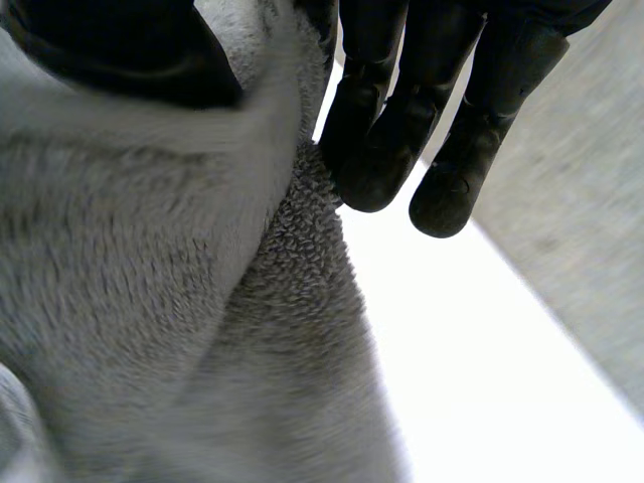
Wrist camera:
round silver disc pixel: not found
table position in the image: (x=473, y=382)
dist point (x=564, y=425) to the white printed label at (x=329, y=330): no white printed label in view
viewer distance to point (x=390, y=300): 488 mm
